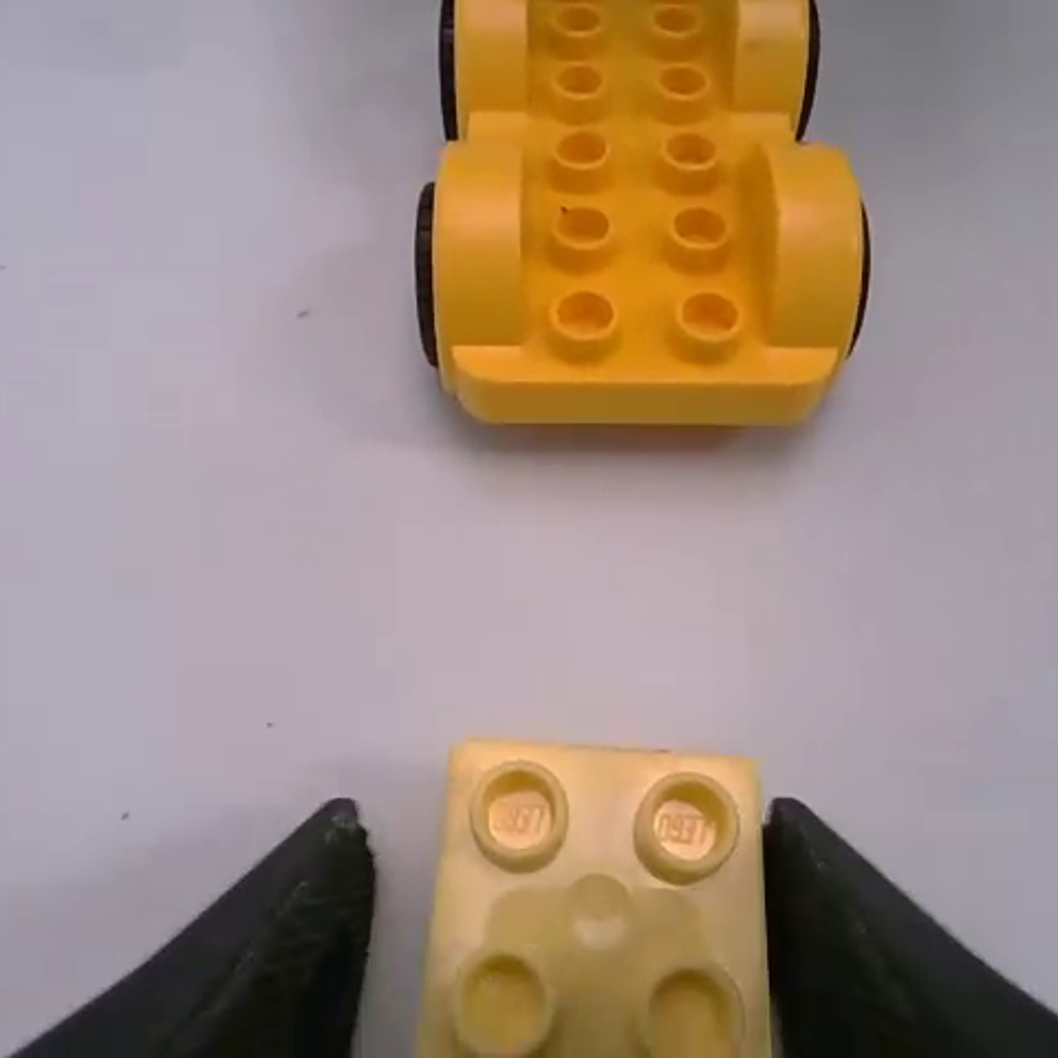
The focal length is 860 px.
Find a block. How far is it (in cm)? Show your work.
Position in the image: (596, 926)
Edges: (435, 899), (761, 899)
Size in the image = 761 - 435 = 326 px
True size ≈ 3.1 cm
Distance = focal length · true size / size in the image = 860 · 3.1 / 326 = 8.2 cm
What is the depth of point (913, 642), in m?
0.12
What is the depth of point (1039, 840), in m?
0.10
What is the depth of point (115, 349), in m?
0.14
